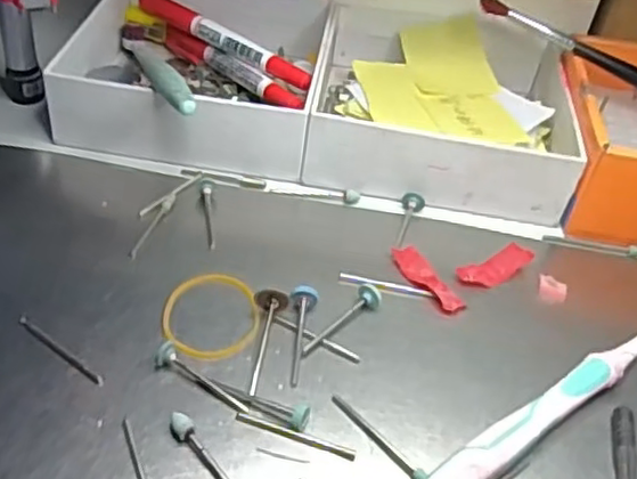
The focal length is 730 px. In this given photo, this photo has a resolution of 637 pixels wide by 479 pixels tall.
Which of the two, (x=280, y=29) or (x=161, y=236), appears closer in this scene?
(x=161, y=236)

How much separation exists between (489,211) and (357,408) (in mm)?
144

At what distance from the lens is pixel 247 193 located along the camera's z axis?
35.9cm

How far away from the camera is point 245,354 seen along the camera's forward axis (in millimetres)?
279

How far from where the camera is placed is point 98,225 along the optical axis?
0.330 m

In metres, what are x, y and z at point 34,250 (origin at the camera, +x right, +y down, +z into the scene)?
(-0.125, 0.005, 0.313)

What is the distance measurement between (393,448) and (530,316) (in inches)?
3.75

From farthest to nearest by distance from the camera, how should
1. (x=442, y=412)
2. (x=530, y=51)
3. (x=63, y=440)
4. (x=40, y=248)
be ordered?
(x=530, y=51)
(x=40, y=248)
(x=442, y=412)
(x=63, y=440)

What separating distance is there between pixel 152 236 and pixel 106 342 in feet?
0.211

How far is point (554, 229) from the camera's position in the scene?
367 mm

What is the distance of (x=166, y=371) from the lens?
10.59 inches

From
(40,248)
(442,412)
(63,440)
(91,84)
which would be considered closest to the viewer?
(63,440)

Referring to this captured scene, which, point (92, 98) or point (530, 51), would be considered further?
point (530, 51)

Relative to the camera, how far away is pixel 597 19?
1.430 ft

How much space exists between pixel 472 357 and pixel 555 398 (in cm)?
3.8

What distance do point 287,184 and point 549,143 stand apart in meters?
0.147

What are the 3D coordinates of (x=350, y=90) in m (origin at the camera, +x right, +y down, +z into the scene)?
(0.017, -0.081, 0.403)

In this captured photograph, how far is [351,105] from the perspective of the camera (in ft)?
1.295

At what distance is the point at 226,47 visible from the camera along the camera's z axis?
0.409 metres

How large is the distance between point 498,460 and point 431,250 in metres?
0.118

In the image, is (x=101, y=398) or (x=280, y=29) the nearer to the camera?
(x=101, y=398)

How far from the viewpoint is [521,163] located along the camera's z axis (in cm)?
35.4

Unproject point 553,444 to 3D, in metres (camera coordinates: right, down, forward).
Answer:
(0.084, 0.074, 0.265)
